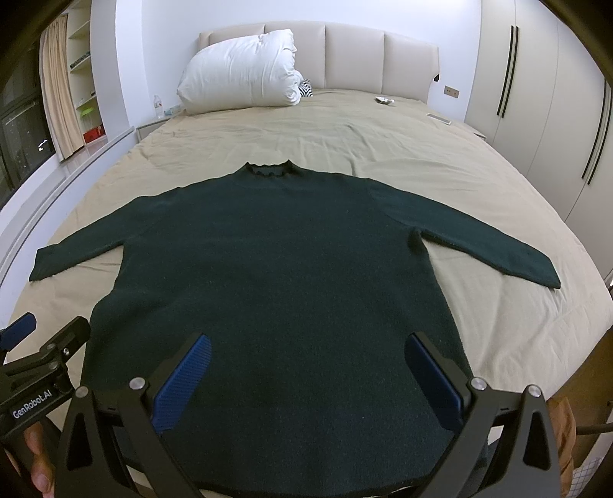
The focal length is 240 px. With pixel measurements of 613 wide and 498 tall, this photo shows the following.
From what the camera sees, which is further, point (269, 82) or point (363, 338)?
point (269, 82)

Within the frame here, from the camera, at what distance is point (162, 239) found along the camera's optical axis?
1.068 feet

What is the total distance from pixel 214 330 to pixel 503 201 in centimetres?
78.2

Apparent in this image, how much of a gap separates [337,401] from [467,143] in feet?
4.021

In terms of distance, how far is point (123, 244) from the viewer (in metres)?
0.328

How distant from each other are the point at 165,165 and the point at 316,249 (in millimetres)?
559

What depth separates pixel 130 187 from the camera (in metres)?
0.481

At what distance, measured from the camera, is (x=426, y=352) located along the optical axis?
8.7 centimetres

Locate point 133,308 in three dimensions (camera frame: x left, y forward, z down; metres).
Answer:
(0.220, 0.238, 0.054)

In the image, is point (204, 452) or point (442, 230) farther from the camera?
point (442, 230)

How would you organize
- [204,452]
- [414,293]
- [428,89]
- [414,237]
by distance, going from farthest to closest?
[428,89], [414,237], [414,293], [204,452]

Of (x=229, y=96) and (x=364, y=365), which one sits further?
(x=229, y=96)

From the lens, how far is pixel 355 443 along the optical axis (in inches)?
6.33

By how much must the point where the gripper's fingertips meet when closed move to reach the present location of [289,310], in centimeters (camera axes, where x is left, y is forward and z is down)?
(2.0, 12.4, 1.3)

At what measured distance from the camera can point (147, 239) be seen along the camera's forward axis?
1.069 feet

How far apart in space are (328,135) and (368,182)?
1.169ft

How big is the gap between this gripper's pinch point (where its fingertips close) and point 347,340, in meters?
0.118

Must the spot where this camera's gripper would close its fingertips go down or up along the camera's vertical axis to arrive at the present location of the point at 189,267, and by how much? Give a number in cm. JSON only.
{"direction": "up", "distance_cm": 3.5}

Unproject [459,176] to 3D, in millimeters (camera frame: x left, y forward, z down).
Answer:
(-452, 557, -264)

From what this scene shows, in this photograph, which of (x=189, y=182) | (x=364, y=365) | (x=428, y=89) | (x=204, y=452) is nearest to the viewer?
(x=204, y=452)

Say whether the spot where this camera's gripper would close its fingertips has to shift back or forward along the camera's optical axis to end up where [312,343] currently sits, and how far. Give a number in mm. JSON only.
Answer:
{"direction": "forward", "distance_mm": 100}

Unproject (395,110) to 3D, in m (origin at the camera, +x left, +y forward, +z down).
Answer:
(-0.524, 1.095, -0.913)

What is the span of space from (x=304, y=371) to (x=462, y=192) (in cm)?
58.1

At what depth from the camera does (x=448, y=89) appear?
1.535 meters

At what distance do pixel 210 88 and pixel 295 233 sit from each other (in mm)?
1099

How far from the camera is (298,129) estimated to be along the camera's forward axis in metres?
0.713

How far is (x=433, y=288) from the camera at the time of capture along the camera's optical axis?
0.907ft
